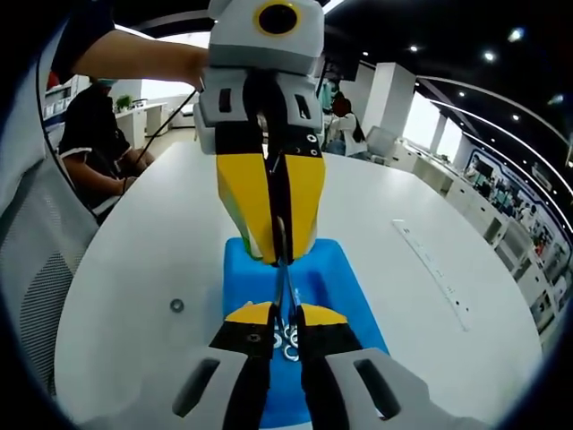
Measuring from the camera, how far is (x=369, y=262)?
0.264 m

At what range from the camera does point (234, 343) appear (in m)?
0.066

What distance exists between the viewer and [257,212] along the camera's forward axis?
8.1 centimetres

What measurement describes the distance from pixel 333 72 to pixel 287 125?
6.250ft

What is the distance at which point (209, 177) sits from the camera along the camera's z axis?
38.0 centimetres

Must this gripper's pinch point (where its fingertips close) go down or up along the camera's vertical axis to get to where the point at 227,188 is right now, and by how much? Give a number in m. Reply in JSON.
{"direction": "up", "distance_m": 0.076}

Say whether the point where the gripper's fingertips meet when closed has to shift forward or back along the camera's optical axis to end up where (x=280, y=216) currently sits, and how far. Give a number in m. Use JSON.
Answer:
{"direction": "back", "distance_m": 0.036}

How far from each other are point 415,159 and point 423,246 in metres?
2.810

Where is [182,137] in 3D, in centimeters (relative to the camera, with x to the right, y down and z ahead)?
(-202.9, -156.3, 297.6)

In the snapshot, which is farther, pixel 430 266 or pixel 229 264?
pixel 430 266

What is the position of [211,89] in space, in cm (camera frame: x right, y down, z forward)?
(-4.7, -8.0, 8.9)

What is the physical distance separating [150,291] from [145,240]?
3.41 inches

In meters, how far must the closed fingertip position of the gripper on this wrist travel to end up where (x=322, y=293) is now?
0.090

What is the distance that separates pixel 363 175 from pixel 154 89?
4.814 metres

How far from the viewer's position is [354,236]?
31.3cm

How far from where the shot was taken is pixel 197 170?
1.313 feet

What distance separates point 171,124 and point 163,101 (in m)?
0.642

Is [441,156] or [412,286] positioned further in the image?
[441,156]

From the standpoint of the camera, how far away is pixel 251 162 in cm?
8.4

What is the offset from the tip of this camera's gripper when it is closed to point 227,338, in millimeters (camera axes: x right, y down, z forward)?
(-31, -9, -57)

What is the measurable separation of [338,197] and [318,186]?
1.125ft

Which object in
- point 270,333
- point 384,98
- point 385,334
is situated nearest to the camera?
point 270,333

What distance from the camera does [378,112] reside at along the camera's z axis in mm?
3260

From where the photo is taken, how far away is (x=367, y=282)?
0.763 feet

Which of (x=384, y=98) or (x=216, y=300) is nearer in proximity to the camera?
(x=216, y=300)

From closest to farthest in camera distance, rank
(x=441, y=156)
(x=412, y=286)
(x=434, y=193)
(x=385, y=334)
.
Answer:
(x=385, y=334)
(x=412, y=286)
(x=434, y=193)
(x=441, y=156)

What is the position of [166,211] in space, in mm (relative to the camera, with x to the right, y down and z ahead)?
(-199, -12, 265)
